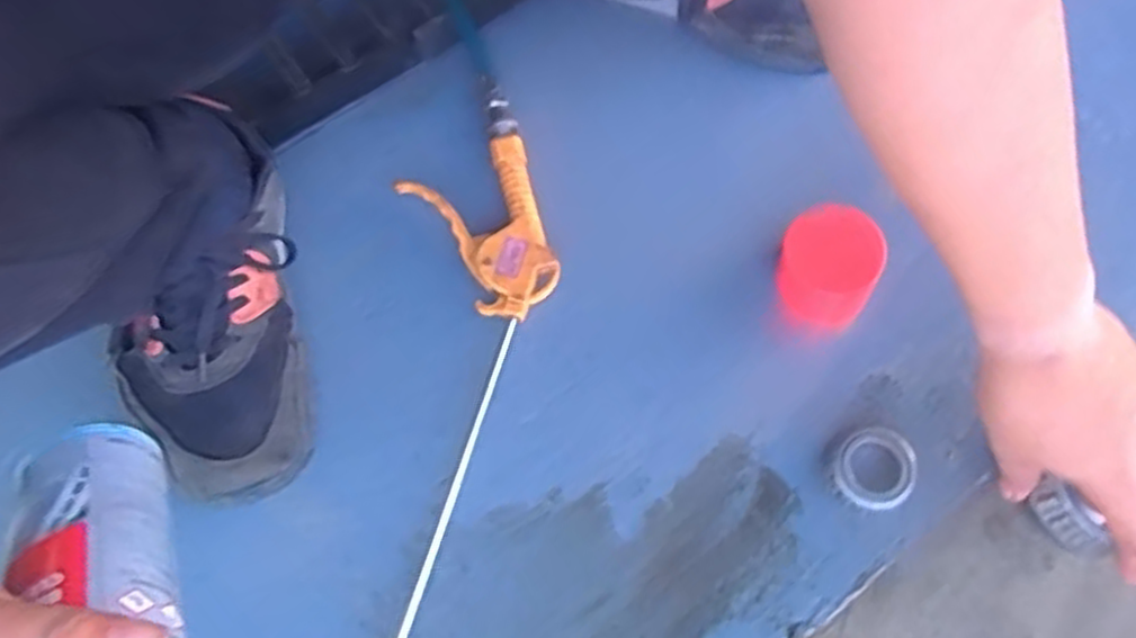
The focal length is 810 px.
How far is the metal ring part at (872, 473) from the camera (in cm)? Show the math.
Endpoints: (828, 468), (917, 468)
Physical size ≈ 5.4 cm
Apparent size = 917 − 828 = 89 px
Distance from the camera = focal length × physical size / apparent size = 810 × 5.4 / 89 = 49.1 cm
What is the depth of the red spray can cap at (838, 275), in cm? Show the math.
Endpoints: (830, 202), (830, 332)
Physical size ≈ 8.6 cm
Apparent size = 332 − 202 = 130 px
Distance from the camera = focal length × physical size / apparent size = 810 × 8.6 / 130 = 53.6 cm
